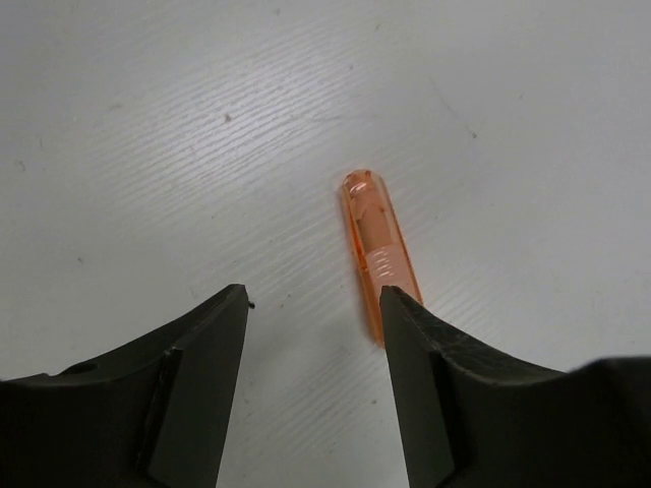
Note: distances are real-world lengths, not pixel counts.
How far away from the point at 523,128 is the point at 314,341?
154mm

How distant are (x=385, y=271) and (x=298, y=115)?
3.21 inches

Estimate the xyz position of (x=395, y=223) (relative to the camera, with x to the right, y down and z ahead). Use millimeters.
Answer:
(31, -12, 185)

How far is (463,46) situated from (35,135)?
0.199 meters

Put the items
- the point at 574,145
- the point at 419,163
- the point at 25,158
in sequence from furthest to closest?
the point at 574,145 > the point at 419,163 > the point at 25,158

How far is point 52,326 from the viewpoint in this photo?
0.527 feet

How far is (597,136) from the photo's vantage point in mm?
219

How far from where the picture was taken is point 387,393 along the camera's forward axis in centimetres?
19.4

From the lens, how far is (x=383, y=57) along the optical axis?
190mm

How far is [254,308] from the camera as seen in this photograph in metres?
0.179

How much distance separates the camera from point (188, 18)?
16.9cm

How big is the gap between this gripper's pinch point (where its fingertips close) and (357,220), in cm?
4.7

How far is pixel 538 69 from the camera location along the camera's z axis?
21.0cm

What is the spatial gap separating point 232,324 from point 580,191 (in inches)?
7.88

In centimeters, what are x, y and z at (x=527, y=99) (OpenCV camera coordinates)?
(10.5, -8.0, 20.8)

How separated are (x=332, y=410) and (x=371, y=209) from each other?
9.6 cm

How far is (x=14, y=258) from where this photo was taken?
0.157 meters

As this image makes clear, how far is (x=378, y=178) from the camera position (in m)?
0.183

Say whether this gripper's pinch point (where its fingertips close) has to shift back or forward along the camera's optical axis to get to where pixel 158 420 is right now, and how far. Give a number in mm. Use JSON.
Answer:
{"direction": "back", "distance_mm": 76}

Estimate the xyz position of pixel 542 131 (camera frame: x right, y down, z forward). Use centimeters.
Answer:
(11.5, -6.3, 21.1)

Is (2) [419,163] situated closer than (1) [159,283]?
No

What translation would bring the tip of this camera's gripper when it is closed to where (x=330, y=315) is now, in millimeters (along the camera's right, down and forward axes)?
(7, 15, 37)

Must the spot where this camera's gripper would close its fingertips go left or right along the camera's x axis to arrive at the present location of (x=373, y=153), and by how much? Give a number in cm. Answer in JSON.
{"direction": "right", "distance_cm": 2.8}

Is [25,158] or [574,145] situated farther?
[574,145]

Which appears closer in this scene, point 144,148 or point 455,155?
point 144,148

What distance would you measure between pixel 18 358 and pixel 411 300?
156mm

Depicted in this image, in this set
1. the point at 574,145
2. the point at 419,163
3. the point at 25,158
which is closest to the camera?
the point at 25,158
